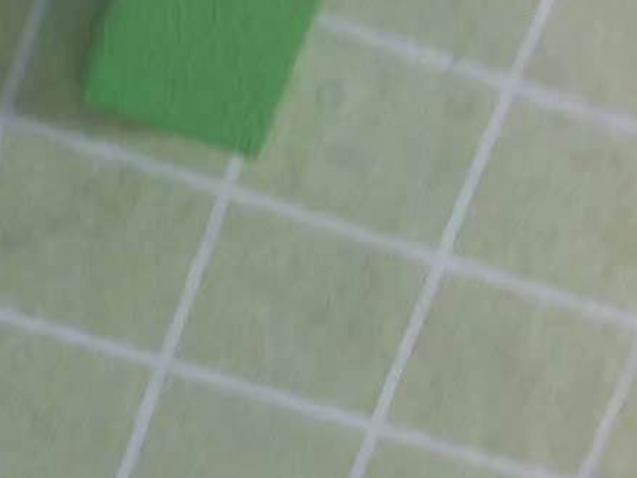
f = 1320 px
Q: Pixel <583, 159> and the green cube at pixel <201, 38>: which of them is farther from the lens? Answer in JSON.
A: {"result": "pixel <583, 159>"}
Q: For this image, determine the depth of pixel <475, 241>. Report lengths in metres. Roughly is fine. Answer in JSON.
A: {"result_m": 0.28}
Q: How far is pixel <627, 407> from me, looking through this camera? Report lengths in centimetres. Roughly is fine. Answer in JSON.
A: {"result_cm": 29}
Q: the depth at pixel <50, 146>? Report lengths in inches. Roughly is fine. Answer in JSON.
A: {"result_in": 10}
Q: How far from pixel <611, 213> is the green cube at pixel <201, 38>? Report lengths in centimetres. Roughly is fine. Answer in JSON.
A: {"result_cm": 10}
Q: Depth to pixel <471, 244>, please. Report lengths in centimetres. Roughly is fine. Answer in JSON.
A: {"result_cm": 28}
